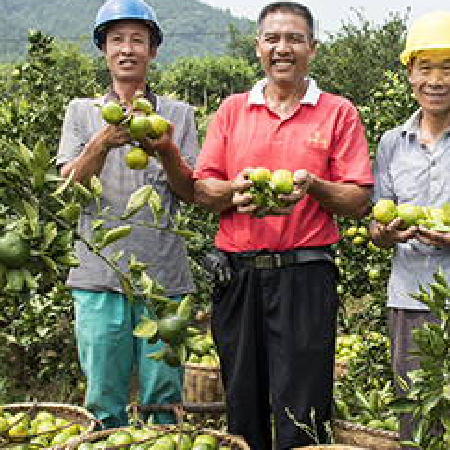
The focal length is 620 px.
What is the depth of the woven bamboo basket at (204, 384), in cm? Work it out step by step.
Edge pixels: (183, 382), (222, 382)
True size ≈ 26.2 cm
Apparent size = 222 - 183 = 39 px
Depth = focal length · true size / apparent size = 620 · 26.2 / 39 = 416.5 cm
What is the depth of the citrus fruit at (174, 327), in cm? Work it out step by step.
Edge pixels: (157, 324), (188, 324)
True size ≈ 6.8 cm
Apparent size = 188 - 157 = 31 px
Depth = focal length · true size / apparent size = 620 · 6.8 / 31 = 136.0 cm
